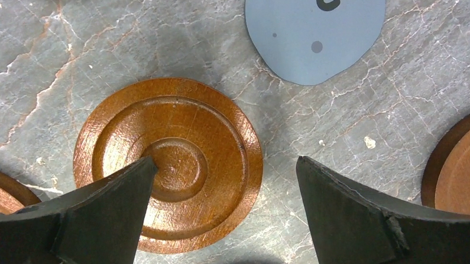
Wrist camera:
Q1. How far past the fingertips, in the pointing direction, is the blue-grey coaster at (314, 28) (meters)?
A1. 0.059 m

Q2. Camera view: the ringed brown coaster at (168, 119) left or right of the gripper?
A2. Left

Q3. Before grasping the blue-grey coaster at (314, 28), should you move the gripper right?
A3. Yep

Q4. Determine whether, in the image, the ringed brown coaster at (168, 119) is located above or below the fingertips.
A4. Above

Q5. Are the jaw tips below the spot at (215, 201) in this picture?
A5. Nope

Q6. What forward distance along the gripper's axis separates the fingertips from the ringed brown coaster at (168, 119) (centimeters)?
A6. 1.5 cm

